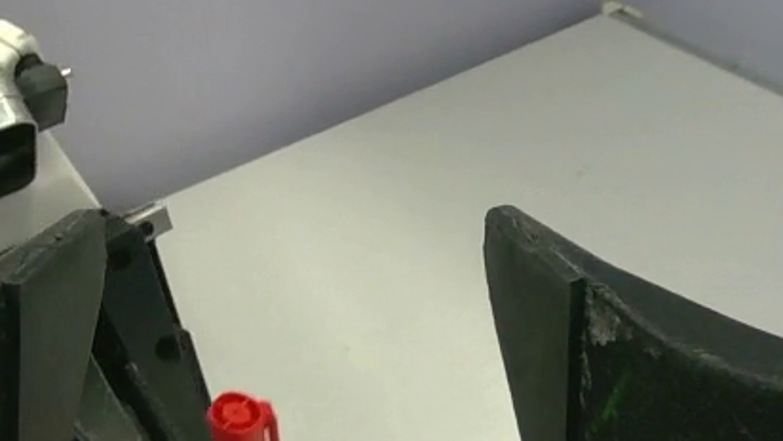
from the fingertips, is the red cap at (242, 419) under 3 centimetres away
no
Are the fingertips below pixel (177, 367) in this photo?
no
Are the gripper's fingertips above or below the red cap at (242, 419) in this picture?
above
